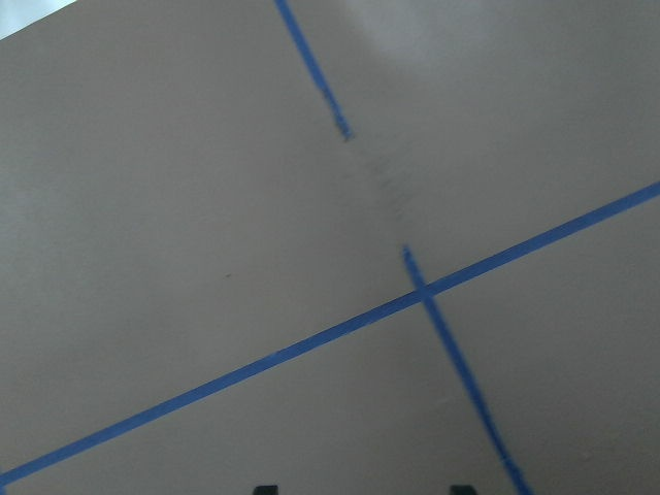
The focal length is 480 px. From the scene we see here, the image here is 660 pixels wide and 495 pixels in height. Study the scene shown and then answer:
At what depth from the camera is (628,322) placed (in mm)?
360

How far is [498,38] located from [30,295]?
1.552 ft

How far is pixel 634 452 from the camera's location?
13.62 inches

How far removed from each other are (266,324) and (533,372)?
213 mm

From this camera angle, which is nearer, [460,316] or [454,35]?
[460,316]

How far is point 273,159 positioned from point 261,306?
12.9 cm

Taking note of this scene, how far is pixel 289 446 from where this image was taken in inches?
15.05

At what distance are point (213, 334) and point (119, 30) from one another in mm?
311

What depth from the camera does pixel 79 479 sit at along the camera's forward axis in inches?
15.85

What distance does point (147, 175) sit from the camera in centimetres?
43.7

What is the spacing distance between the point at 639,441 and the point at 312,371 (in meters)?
0.246

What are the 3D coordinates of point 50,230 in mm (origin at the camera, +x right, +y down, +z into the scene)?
(-259, -18, 443)

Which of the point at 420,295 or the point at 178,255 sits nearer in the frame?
the point at 420,295

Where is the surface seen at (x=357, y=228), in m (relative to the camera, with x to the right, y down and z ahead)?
(0.022, -0.018, 0.402)

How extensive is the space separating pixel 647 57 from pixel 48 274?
1.797 ft

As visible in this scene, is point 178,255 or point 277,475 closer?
point 277,475

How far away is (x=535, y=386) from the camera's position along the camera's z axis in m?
0.363

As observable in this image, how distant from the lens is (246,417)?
39.1 cm

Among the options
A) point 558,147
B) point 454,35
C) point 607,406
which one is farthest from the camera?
point 454,35

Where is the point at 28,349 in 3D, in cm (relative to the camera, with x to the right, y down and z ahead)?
(-27.0, 8.8, 42.8)

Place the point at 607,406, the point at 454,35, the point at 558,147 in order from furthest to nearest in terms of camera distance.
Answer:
1. the point at 454,35
2. the point at 558,147
3. the point at 607,406

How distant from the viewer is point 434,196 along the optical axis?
39.7 cm

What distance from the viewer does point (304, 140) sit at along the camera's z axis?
1.380 ft
